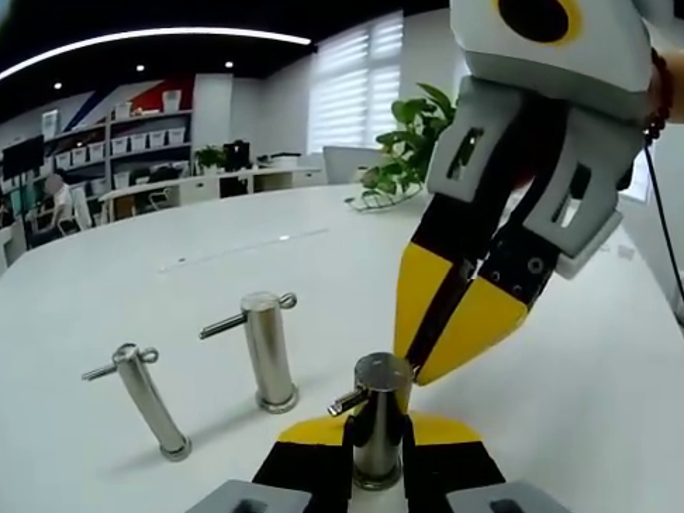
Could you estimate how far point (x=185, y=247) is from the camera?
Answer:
44.0 centimetres
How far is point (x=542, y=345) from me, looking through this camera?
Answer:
19.5 centimetres
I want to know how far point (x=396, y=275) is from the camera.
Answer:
33.3 centimetres
